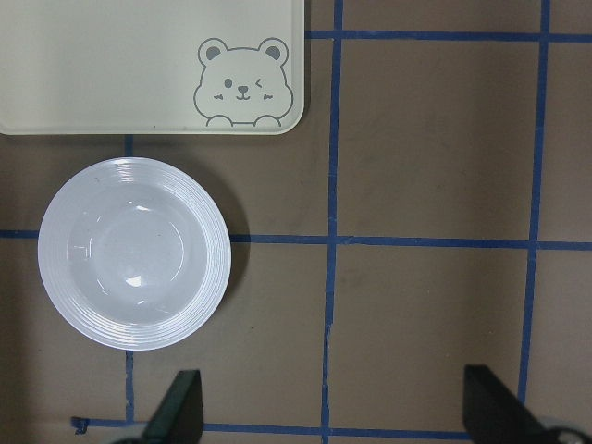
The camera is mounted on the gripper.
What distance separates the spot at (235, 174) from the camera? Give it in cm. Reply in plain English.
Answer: The depth of the spot at (235, 174) is 51.3 centimetres.
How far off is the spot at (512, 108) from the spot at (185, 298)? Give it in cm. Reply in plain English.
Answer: Measured point to point, the spot at (185, 298) and the spot at (512, 108) are 44.2 centimetres apart.
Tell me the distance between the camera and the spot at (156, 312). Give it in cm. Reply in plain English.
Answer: From the viewpoint of this photo, the spot at (156, 312) is 51.2 centimetres away.
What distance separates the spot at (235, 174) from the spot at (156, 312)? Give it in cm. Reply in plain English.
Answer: Straight-line distance, the spot at (235, 174) to the spot at (156, 312): 18.9 centimetres.
